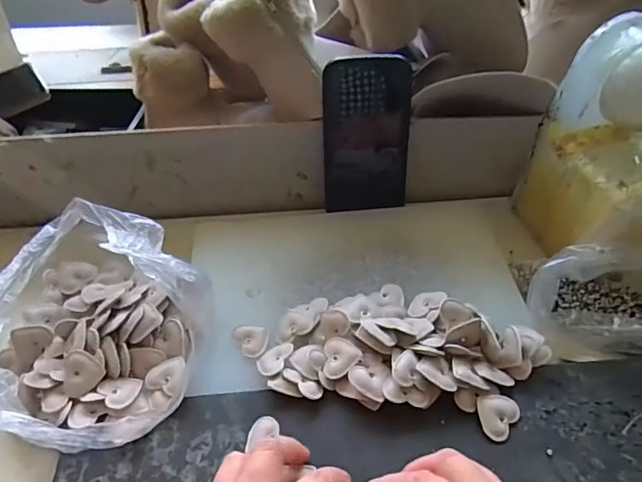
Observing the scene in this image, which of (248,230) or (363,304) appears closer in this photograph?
(363,304)

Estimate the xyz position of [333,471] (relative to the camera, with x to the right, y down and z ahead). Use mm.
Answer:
(7, 143, 317)

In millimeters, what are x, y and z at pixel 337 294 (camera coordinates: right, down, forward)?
(14, 48, 455)

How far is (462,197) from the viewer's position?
21.32 inches

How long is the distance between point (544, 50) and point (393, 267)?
30.3cm

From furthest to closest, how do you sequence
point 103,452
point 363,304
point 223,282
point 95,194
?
point 95,194 > point 223,282 > point 363,304 > point 103,452

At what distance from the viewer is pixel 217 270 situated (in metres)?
0.477

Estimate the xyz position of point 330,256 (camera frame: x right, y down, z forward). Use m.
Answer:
(0.009, 0.015, 0.486)

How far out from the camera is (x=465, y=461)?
0.305 m

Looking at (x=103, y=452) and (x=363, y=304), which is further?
(x=363, y=304)

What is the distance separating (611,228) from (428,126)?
0.185m

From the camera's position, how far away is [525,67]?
55.8 centimetres

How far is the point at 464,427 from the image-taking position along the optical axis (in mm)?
369

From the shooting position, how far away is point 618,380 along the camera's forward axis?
390 mm

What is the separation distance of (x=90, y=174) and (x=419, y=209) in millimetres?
340

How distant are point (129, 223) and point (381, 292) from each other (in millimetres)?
218

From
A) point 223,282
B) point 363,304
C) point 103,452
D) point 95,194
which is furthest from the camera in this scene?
point 95,194

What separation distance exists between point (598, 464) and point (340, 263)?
0.252m

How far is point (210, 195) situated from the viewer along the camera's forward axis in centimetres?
54.7

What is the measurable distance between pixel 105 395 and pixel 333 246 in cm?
23.5

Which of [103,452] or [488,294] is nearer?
[103,452]

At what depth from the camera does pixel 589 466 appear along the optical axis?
348 mm

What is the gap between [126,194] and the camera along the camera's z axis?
0.543m
